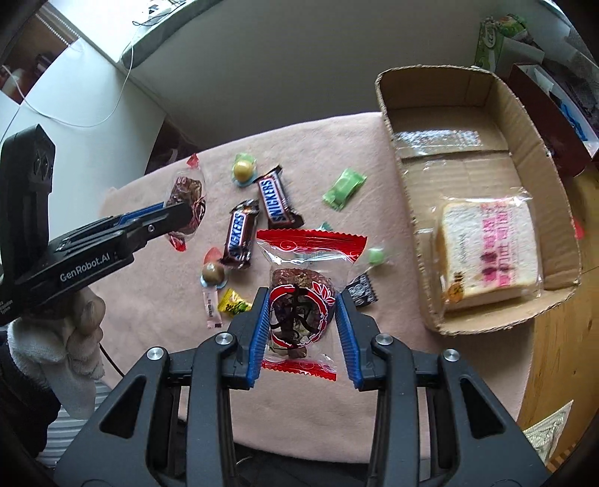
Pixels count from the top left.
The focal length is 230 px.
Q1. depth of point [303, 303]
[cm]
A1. 10.7 cm

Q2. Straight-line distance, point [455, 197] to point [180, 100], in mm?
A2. 869 mm

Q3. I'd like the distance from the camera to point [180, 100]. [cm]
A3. 64.2 cm

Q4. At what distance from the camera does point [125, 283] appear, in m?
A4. 0.320 m

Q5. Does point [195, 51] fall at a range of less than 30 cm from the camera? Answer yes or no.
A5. no

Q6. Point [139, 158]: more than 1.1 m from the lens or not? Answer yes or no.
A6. no

